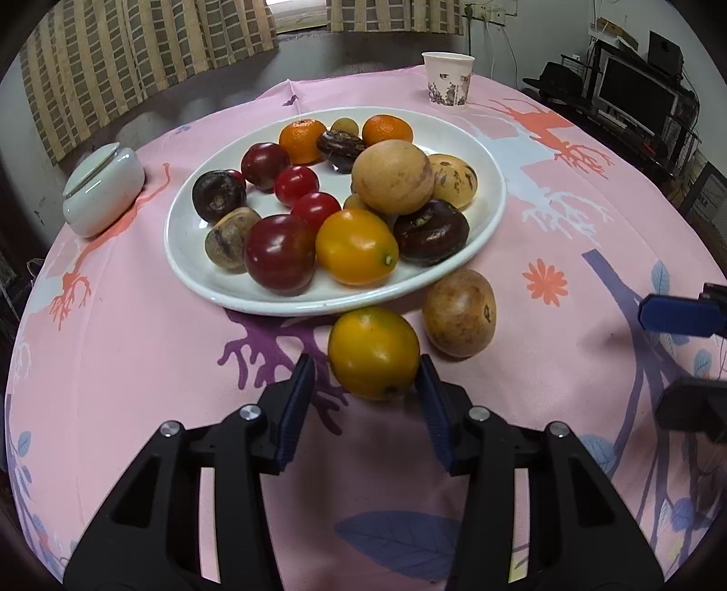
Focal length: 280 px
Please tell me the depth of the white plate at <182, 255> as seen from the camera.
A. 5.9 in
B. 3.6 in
A.
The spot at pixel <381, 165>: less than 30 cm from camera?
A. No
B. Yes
B.
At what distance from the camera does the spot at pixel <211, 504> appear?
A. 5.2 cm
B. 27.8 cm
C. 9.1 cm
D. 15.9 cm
C.
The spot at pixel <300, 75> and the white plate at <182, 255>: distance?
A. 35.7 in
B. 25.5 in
A.
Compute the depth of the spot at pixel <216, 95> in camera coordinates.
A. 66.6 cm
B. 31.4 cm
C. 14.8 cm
A.
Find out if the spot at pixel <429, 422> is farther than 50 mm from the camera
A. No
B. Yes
B.
